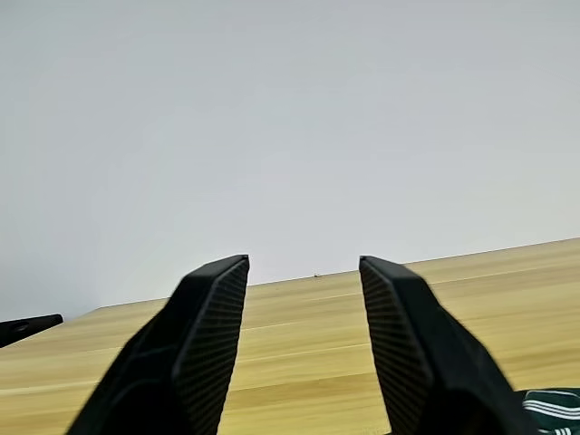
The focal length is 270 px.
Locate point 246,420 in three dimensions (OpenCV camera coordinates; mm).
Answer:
(-49, 186, 275)

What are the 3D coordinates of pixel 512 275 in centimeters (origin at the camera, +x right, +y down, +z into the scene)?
(46.9, 8.8, 59.1)

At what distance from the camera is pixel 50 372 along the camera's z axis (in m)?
0.444

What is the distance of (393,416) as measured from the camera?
0.245 ft

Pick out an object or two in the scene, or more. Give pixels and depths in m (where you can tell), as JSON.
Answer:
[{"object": "shirt", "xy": [552, 398], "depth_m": 0.236}, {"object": "pale wall", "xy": [290, 119]}]

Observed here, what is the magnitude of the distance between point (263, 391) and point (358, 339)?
166 millimetres

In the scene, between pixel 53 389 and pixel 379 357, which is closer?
pixel 379 357

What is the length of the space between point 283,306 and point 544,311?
1.485 feet

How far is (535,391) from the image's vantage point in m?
0.249

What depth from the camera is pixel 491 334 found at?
37.2 centimetres

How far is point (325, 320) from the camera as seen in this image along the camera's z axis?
50.8cm

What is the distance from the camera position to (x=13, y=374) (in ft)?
1.485

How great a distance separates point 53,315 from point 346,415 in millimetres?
1016

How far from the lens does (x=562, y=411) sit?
0.718 ft

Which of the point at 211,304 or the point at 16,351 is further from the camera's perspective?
the point at 16,351

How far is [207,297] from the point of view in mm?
66

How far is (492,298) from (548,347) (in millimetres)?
188

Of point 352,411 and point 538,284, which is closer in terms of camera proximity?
point 352,411
